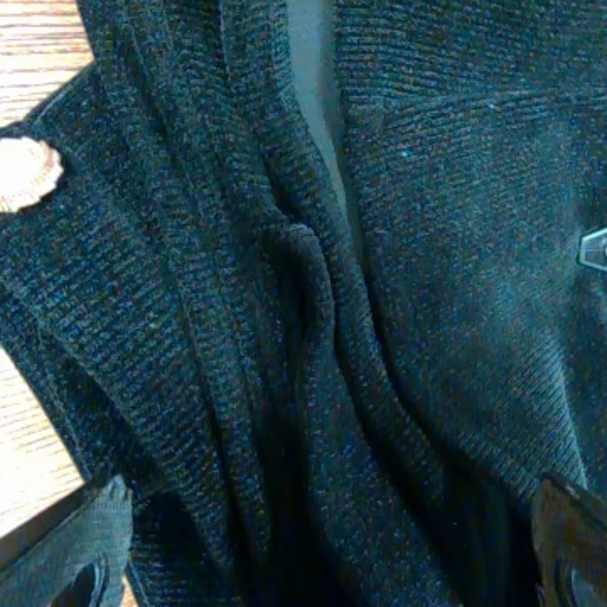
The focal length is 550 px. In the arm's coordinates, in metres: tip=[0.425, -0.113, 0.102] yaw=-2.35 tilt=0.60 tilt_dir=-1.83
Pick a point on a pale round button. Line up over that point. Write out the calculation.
Pale round button: pixel (7, 174)
Going straight down, the gripper lands at: (194, 377)
Offset right in the picture: about -0.044 m
Offset up in the picture: about 0.058 m
Picture right, in the arm's axes = (cos(yaw), sin(yaw)) = (cos(-2.35), sin(-2.35)) = (-0.703, -0.711)
Picture up, in the arm's axes = (-sin(yaw), cos(yaw)) = (0.711, -0.703)
Move = offset right * picture right + offset up * picture up = -0.044 * (-0.703, -0.711) + 0.058 * (0.711, -0.703) = (0.072, -0.009) m
Target = tip + move = (0.425, -0.113) + (0.072, -0.009) = (0.497, -0.122) m
Distance to move = sqrt(0.072^2 + (-0.009)^2) = 0.073 m
Lined up already (within 0.02 m)? 0.073 >= 0.02, so no
